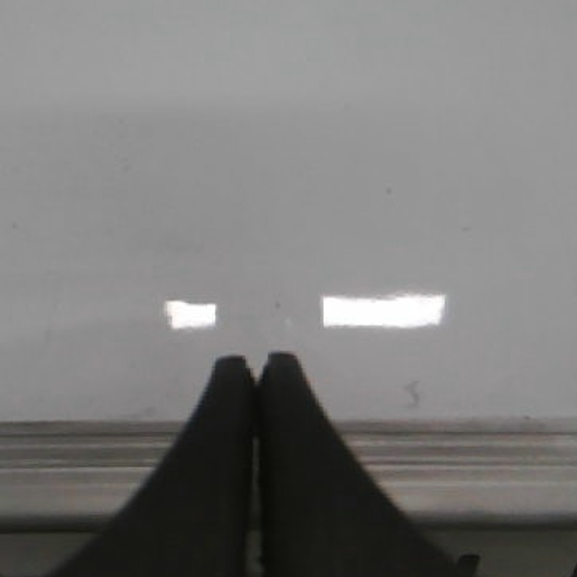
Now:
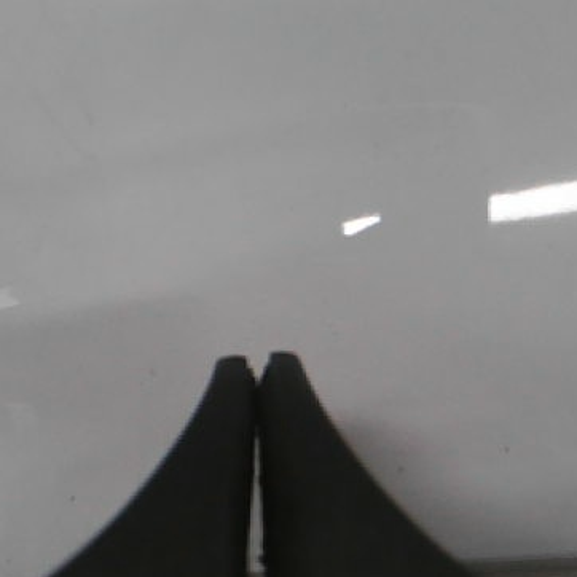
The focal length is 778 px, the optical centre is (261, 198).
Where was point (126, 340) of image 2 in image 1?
out of view
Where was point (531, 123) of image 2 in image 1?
[352, 0]
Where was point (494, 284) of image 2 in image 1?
[294, 149]
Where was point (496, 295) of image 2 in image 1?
[294, 161]
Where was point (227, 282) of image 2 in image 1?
[21, 110]
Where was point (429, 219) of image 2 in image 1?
[242, 76]
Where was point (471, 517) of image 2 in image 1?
hidden
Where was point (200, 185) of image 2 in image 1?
[12, 3]
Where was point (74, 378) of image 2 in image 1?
out of view
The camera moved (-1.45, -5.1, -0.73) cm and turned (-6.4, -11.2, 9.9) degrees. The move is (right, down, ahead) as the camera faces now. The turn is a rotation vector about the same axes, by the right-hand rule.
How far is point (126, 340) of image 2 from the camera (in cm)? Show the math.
Match in image 1: out of view, so can't triangulate
Estimated depth ≈ 18.5 cm
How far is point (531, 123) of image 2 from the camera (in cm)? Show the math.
Match in image 1: (352, 0)
Lens distortion: small
Without the rotation = (352, 0) rotated by (6.4, 11.2, -9.9) degrees = (471, -133)
Shift in y = -133 - 123 = -256 px
Pixels from centre = -133 - 198 = -331 px
Depth = (focal length × move down - pixels from centre × move ahead) / shift = (778 × (-5.1) - (-331) × (-0.73)) / (-256) = (-3967.8 - 241.63) / (-256) = -4209.43 / (-256) = 16.4 cm
